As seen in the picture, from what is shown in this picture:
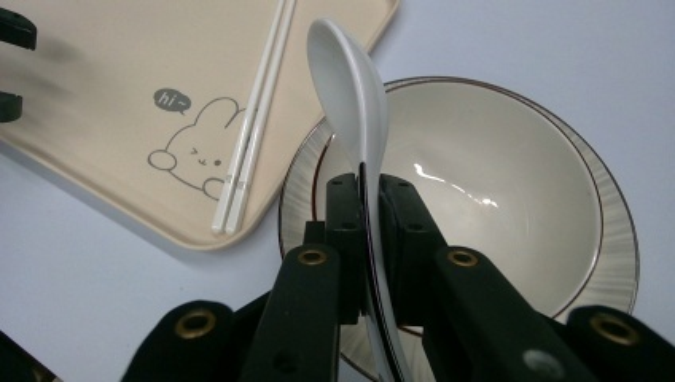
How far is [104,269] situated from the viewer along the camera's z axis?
208mm

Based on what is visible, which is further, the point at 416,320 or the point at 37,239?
the point at 37,239

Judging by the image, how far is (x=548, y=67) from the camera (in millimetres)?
261

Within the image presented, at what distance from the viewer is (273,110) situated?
247 mm

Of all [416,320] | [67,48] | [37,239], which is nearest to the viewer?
[416,320]

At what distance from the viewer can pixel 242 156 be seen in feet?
0.757

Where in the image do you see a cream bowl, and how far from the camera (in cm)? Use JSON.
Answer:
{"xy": [511, 198], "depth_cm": 18.9}

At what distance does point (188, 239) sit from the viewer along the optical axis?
0.209 meters

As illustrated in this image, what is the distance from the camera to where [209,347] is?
2.12 inches

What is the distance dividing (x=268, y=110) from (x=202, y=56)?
7.9 cm

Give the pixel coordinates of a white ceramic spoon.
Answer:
[351, 88]

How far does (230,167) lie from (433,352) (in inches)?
7.17

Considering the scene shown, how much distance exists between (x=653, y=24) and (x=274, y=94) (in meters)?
0.306

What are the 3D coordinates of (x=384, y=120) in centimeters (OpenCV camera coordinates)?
(1.6, -2.4, 11.5)

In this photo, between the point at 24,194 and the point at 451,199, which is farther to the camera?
the point at 24,194

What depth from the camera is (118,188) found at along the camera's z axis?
22.7cm

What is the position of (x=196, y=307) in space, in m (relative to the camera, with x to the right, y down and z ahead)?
(-0.025, 0.021, 0.062)

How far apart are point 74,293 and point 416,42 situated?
11.48 inches

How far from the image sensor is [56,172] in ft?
0.752
